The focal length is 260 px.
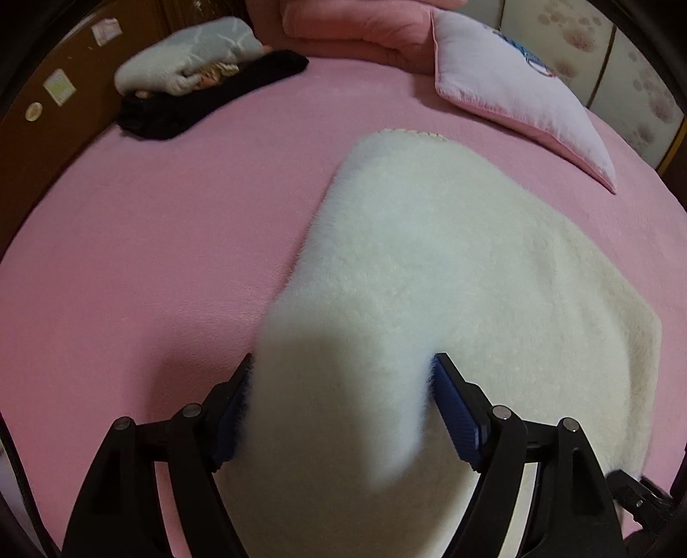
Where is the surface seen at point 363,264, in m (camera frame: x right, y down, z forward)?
(0.009, -0.012, 0.115)

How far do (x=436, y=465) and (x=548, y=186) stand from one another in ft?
0.797

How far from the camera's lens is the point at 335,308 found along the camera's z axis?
0.106m

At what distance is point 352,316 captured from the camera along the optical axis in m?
0.104

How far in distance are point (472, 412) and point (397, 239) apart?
8.3 centimetres

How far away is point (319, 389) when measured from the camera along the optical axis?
0.311 ft

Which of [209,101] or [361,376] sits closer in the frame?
[361,376]

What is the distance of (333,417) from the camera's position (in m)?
0.091

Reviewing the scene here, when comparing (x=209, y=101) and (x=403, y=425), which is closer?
(x=403, y=425)

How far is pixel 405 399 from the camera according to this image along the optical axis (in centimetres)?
9.6

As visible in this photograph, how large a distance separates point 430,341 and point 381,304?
0.090 feet

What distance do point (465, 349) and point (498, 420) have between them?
0.050 meters

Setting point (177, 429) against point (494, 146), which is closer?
point (177, 429)

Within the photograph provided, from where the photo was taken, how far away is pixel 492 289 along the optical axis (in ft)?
0.421

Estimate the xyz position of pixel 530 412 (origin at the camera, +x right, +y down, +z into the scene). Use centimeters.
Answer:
(10.1, 6.4, 10.5)

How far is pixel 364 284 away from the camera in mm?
110

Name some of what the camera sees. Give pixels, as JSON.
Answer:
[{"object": "lilac pillow", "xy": [515, 86]}, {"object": "pink bed", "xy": [150, 240]}, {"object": "fluffy white garment", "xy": [429, 266]}, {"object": "pink quilt", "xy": [356, 30]}]

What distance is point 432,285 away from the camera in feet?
0.387
